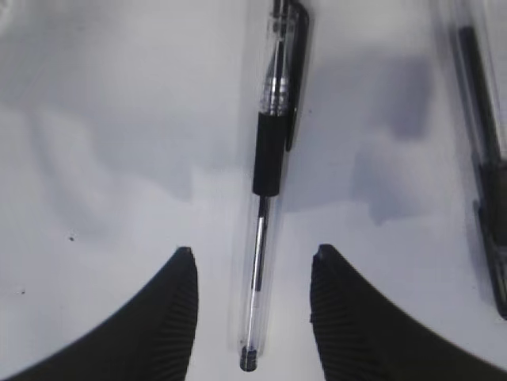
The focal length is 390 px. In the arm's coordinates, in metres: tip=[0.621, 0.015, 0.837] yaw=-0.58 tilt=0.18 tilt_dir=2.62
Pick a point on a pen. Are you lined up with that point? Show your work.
Pen: at (269, 151)
Spot straight below the gripper: (265, 204)
Offset right in the image ~ 0.002 m
Offset up in the image ~ 0.025 m
Image right, in the arm's axes = (cos(yaw), sin(yaw)) = (cos(-0.58), sin(-0.58)) = (0.836, -0.548)
Image up, in the arm's axes = (-sin(yaw), cos(yaw)) = (0.548, 0.836)
Move = offset right * image right + offset up * image up = 0.002 * (0.836, -0.548) + 0.025 * (0.548, 0.836) = (0.015, 0.020) m
New position = tip + move = (0.621, 0.015) + (0.015, 0.020) = (0.636, 0.035) m
Length of the move = sqrt(0.015**2 + 0.020**2) = 0.025 m
Lined up (within 0.02 m)? 0.025 >= 0.02, so no
